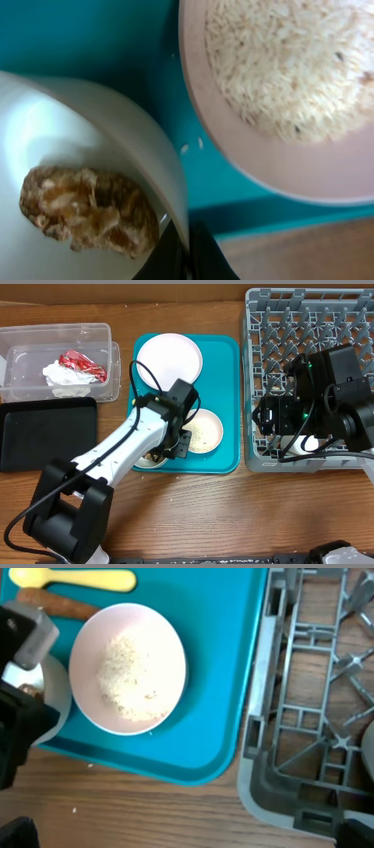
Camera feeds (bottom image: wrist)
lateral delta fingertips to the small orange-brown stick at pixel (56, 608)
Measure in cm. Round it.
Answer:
14 cm left.
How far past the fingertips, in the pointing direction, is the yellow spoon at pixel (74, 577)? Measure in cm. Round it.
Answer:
33 cm.
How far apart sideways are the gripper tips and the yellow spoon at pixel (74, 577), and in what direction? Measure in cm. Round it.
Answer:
12 cm left.
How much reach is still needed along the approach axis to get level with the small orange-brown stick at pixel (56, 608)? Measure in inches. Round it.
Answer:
12 in.
